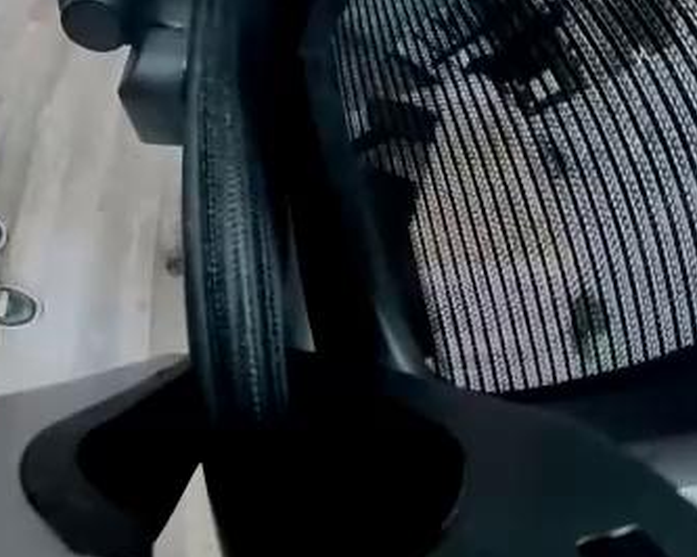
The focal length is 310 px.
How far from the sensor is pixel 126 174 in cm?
73.6

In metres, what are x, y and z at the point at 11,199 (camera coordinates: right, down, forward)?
(-0.857, -0.153, 0.501)

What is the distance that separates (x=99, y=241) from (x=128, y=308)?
0.676 feet

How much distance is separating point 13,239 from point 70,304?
0.769 feet

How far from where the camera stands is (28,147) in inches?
20.53

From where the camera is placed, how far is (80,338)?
2.097 feet

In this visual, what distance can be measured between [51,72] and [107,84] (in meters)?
0.198

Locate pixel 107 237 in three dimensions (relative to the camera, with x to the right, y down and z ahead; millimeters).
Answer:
(-647, -82, 696)

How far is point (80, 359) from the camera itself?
636 millimetres

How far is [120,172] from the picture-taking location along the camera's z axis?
28.44 inches

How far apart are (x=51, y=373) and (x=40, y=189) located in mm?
502

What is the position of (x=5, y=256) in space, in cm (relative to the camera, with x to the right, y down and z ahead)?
(-83.5, 0.4, 49.9)

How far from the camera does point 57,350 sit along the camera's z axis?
595 mm

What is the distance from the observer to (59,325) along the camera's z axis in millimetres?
602

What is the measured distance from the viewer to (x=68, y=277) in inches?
24.36

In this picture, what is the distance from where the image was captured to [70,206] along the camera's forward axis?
620 mm
